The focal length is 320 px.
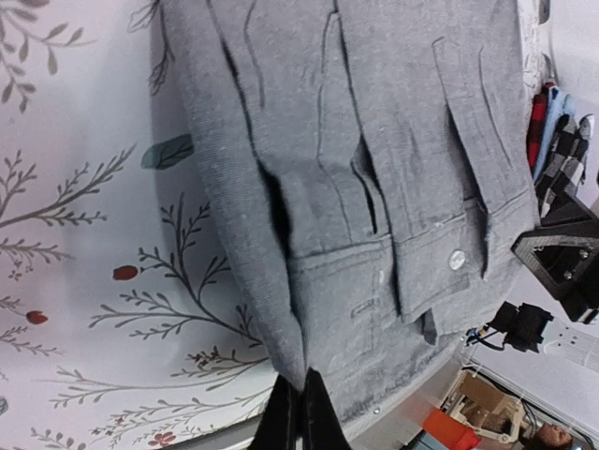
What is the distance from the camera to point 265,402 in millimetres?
175

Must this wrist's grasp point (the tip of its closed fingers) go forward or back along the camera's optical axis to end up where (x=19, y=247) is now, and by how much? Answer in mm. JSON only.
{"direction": "back", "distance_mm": 24}

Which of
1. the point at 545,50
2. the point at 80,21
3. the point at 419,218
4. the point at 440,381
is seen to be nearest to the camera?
the point at 80,21

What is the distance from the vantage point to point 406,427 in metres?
0.573

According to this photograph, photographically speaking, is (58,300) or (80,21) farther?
(58,300)

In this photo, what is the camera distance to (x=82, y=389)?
0.312 ft

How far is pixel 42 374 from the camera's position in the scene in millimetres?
82

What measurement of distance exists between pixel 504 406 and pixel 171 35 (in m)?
1.279

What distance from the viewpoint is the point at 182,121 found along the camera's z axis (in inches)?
3.64

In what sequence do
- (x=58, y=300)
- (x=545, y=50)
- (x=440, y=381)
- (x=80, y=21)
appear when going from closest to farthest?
1. (x=80, y=21)
2. (x=58, y=300)
3. (x=545, y=50)
4. (x=440, y=381)

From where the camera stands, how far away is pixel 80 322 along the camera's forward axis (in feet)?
0.292

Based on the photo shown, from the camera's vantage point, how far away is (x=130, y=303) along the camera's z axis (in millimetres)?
101

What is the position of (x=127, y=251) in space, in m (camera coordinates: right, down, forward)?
(-0.055, 0.010, 0.095)

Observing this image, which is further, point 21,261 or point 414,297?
point 414,297

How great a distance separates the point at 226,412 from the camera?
6.14 inches

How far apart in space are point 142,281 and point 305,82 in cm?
9.3

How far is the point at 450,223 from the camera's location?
172 millimetres

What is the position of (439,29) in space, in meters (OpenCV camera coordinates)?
(0.082, -0.110, 0.149)

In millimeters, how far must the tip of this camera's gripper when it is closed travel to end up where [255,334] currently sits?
58

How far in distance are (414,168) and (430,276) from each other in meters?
0.064

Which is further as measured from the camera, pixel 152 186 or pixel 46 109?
pixel 152 186

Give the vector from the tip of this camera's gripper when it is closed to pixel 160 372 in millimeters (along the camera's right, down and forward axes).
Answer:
(-59, 13, 24)

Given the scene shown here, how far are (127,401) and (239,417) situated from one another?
77 millimetres

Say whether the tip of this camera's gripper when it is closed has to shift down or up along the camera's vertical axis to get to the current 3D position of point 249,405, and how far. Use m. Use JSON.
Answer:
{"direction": "down", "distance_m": 0.058}

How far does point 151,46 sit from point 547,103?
0.532 metres

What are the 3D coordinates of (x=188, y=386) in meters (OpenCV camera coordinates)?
(-0.051, 0.078, 0.131)

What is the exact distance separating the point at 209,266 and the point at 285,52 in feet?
0.276
